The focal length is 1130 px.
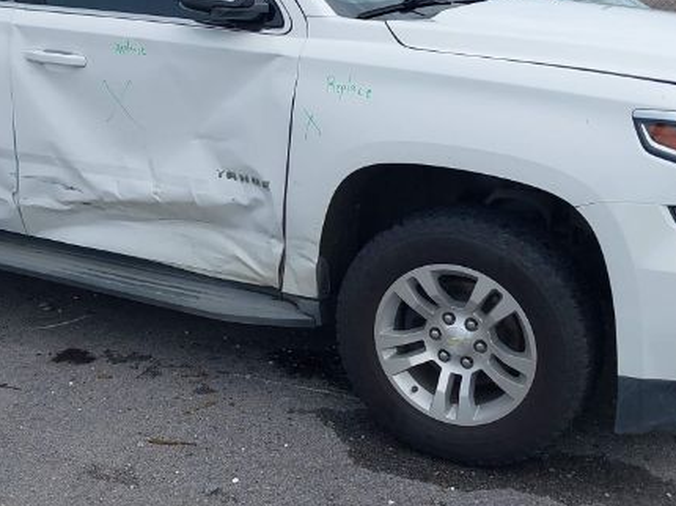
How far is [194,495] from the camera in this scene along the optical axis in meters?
3.69

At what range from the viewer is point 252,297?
419 centimetres

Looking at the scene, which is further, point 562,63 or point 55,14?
point 55,14

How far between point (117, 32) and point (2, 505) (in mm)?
1780

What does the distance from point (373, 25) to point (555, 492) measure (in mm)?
1653

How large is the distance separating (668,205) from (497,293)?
2.04 feet

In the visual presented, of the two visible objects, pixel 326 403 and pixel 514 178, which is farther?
pixel 326 403

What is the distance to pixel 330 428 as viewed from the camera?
4.20m

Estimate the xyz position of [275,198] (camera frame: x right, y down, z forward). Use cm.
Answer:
(-22, -19, 398)

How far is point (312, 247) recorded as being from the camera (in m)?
3.99

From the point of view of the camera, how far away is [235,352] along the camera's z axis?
4912mm

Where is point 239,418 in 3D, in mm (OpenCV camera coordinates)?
(-371, 621, 4267)

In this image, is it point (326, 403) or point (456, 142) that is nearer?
point (456, 142)

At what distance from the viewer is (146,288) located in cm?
435

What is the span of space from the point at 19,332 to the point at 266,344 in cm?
113

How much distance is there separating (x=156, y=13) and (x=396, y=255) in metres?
1.33

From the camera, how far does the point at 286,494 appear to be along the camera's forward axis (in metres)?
3.72

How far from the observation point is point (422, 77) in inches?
144

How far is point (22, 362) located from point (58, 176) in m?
0.84

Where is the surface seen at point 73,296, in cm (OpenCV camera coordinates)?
(-131, 22, 551)

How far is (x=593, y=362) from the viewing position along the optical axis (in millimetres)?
3658
